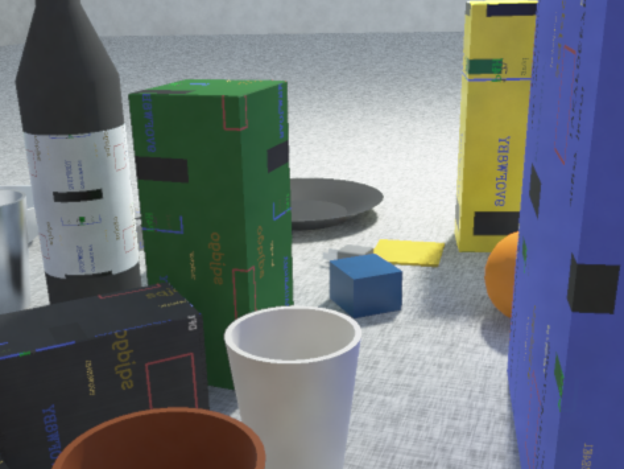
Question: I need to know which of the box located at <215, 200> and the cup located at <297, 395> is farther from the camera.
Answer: the box

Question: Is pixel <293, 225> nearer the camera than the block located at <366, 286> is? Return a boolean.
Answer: false

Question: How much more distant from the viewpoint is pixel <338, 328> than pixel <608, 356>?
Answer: 11.4 centimeters

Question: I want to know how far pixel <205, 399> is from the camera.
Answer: 45.1 centimeters

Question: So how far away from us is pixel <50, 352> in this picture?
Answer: 39.9 centimeters

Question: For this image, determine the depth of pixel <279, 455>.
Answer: 37.6 centimeters

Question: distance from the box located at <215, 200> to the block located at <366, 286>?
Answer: 18.3 centimeters

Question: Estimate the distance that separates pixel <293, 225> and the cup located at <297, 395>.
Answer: 46.5 centimeters

